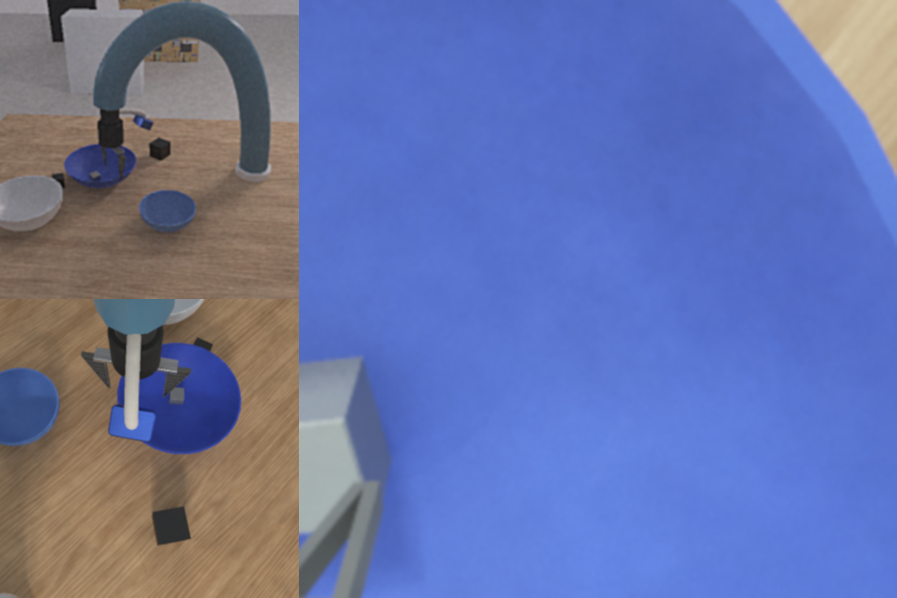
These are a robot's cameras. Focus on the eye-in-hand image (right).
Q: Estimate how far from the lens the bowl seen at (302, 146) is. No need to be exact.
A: About 15 cm
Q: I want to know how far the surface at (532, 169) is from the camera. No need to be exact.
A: About 16 cm
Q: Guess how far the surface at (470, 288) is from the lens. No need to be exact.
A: About 17 cm
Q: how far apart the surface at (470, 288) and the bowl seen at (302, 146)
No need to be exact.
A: About 3 cm
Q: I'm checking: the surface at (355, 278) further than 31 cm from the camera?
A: No
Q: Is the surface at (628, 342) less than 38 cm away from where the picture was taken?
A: Yes
